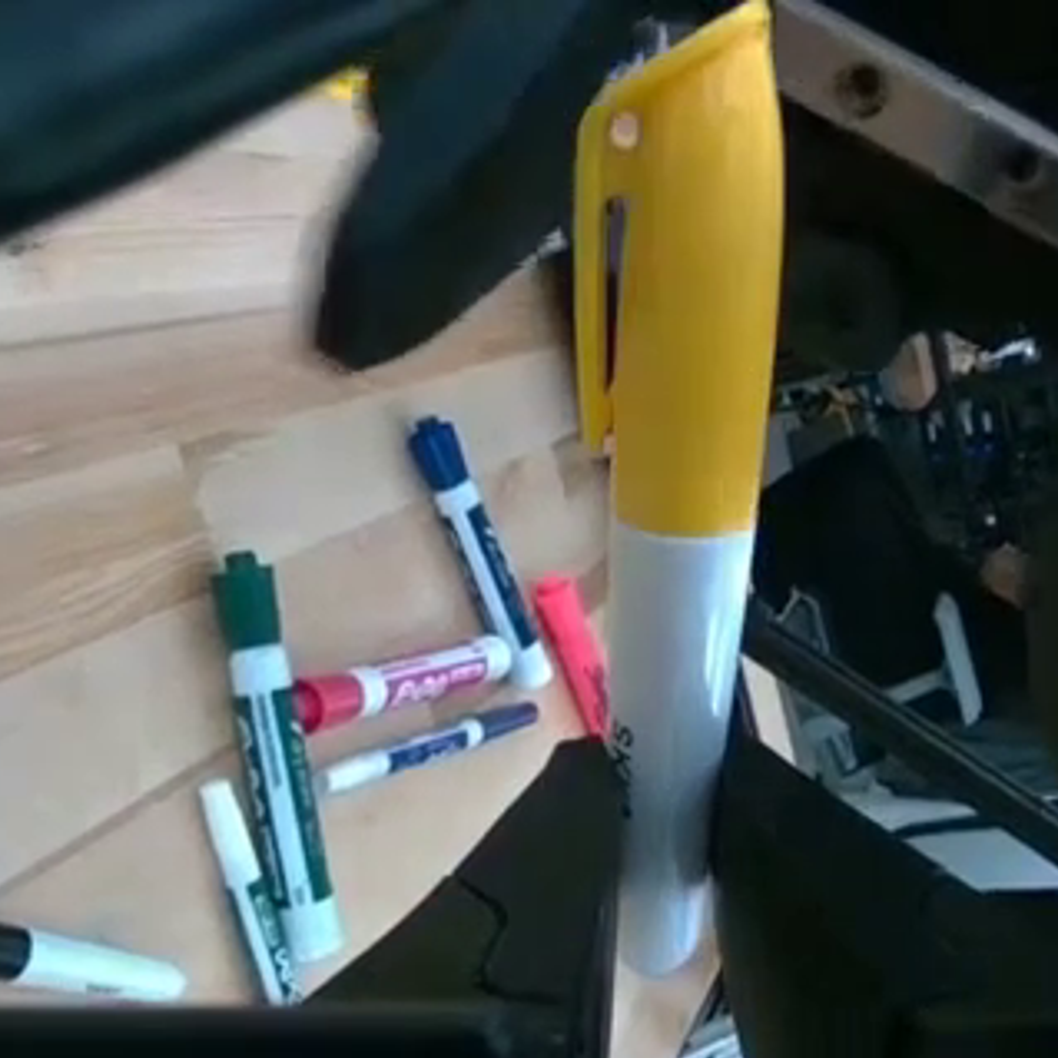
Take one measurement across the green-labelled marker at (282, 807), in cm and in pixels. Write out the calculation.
Real size ~ 12.2 cm
Edges: (236, 556), (311, 961)
Size in pixels = sqrt((311 - 236)**2 + (961 - 556)**2) = 412 px
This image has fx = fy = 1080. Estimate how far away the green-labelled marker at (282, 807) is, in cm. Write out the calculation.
Distance from the camera = focal length * real size / size in pixels = 1080 * 12.2 / 412 = 32.0 cm
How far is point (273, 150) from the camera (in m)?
0.377
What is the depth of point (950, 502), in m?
2.201
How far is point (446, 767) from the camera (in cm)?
41.3
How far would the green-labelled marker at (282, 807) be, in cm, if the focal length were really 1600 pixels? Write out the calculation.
Distance from the camera = focal length * real size / size in pixels = 1600 * 12.2 / 412 = 47.4 cm
